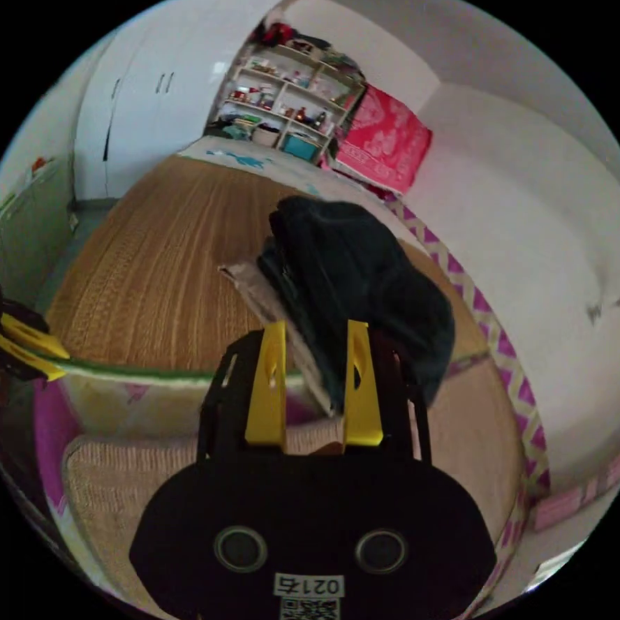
Q1. Which object, the spot at pixel (168, 403) or the spot at pixel (263, 216), has more distance to the camera? Tell me briefly.
A1. Looks like the spot at pixel (263, 216).

Q2. Range to the spot at pixel (448, 381)? Answer in a sentence.
A2. I'd say 56.5 cm.

Q3. Is the spot at pixel (167, 207) farther from the camera than the spot at pixel (275, 158), or is it the other way around? Answer in a sentence.
A3. The more distant is the spot at pixel (275, 158).

Q4. Could you estimate how far the spot at pixel (371, 167) is from the camera? Answer in a sentence.
A4. It's 169.4 cm away.

